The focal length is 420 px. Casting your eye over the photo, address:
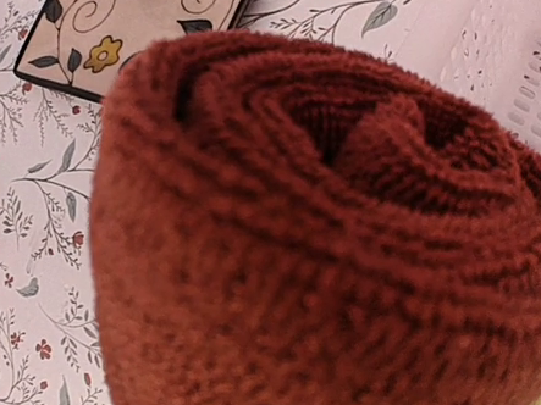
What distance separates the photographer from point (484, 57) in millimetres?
222

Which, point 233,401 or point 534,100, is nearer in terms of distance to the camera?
point 233,401

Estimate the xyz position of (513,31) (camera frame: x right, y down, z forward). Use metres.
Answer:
(0.155, -0.108, 0.219)

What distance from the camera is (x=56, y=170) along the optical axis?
29.7 centimetres

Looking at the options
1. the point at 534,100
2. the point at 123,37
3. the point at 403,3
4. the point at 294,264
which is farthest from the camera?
the point at 123,37

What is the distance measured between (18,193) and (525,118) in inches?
14.81

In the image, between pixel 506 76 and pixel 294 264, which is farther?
pixel 506 76

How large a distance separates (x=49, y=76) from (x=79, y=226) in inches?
5.10

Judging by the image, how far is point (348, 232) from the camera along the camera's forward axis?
0.04 meters

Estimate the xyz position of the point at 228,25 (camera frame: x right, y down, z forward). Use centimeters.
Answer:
(-2.6, -11.5, 25.2)

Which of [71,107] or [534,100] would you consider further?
[71,107]

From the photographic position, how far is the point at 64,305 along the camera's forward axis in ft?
0.90

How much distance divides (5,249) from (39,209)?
5.4cm

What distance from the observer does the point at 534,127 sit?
0.679ft

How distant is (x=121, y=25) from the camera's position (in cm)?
29.3

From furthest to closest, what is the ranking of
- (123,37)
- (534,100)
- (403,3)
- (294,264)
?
(123,37), (403,3), (534,100), (294,264)

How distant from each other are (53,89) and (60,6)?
92mm

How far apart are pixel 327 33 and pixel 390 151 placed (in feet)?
0.76

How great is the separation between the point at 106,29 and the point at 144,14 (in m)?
0.04

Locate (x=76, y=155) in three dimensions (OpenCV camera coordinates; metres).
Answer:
(-0.148, -0.036, 0.293)

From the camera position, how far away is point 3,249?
0.992 ft

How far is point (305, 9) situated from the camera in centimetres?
26.1

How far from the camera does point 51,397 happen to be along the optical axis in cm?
26.5
